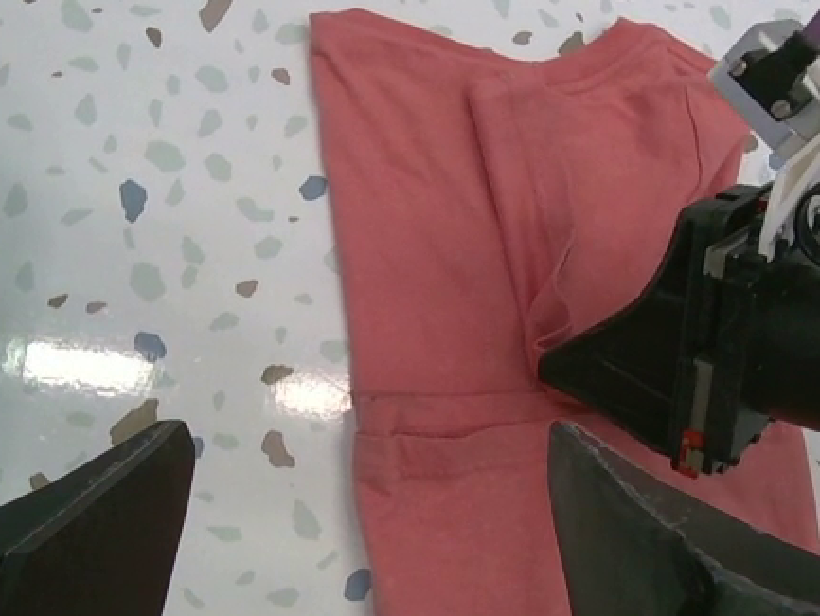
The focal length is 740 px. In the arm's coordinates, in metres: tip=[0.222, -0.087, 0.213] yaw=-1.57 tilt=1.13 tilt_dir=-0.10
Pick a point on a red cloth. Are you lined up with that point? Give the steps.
Red cloth: pixel (512, 192)
Going straight down, the gripper lands at: (288, 488)
Offset right in the image: about 0.113 m
Offset up in the image: about 0.159 m
Image right, in the arm's axes = (cos(yaw), sin(yaw)) = (cos(-1.57), sin(-1.57)) = (0.001, -1.000)
Image up, in the arm's axes = (-sin(yaw), cos(yaw)) = (1.000, 0.001)
Move = offset right * image right + offset up * image up = 0.113 * (0.001, -1.000) + 0.159 * (1.000, 0.001) = (0.159, -0.113) m
Target = tip + move = (0.222, -0.087) + (0.159, -0.113) = (0.381, -0.200) m
Length of the move = sqrt(0.159^2 + (-0.113)^2) = 0.195 m
Lined up (within 0.02 m)? 0.195 >= 0.02, so no
